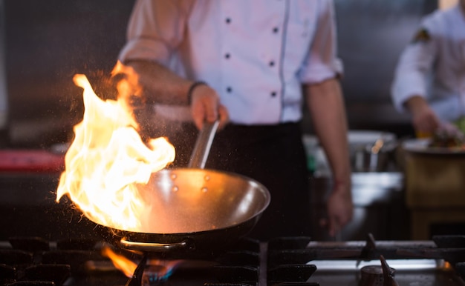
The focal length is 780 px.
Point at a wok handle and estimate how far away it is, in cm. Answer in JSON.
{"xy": [151, 246], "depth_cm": 145.6}
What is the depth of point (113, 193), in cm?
167.2
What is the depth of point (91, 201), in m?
1.655
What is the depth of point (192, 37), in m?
2.082
